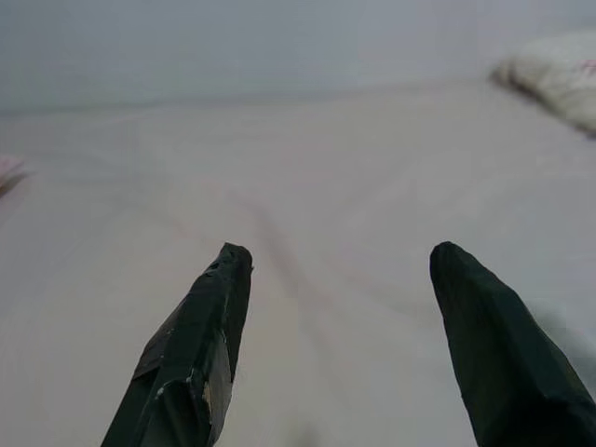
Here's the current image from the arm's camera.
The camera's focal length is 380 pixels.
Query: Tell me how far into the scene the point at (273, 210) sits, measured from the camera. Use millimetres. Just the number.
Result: 452
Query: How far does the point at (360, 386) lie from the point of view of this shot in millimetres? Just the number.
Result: 268
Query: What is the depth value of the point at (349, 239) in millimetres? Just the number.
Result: 403
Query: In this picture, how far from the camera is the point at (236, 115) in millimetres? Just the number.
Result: 756
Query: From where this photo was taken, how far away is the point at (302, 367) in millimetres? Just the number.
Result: 283
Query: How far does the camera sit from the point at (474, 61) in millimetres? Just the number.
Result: 824
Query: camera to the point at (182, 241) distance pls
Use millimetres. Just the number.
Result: 411
